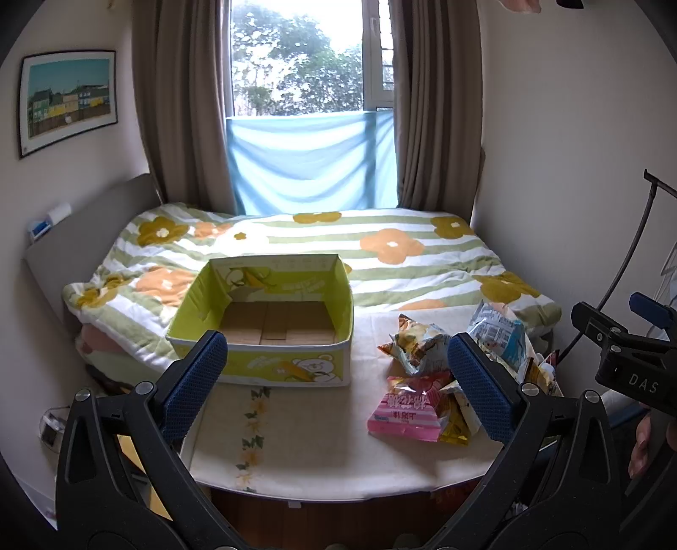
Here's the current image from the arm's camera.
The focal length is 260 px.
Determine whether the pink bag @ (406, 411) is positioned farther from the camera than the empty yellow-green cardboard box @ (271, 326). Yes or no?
No
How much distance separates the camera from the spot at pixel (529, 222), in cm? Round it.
95 cm
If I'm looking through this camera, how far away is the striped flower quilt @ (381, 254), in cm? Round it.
112 cm
